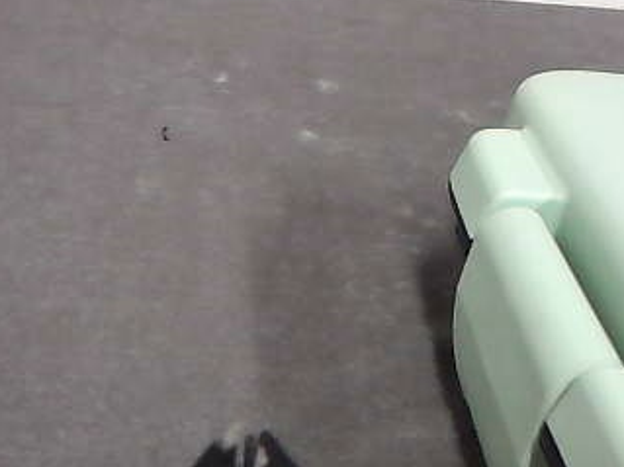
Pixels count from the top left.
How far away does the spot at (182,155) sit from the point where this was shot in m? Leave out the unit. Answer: 0.433
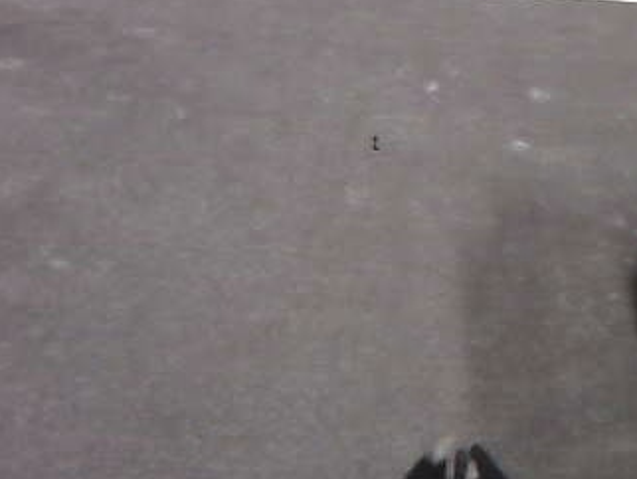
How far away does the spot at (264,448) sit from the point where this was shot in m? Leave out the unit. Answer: 0.279
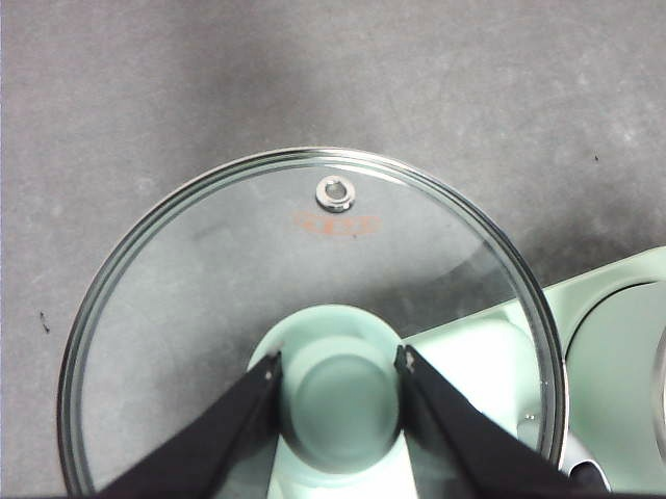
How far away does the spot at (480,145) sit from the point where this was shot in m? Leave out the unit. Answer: 0.400
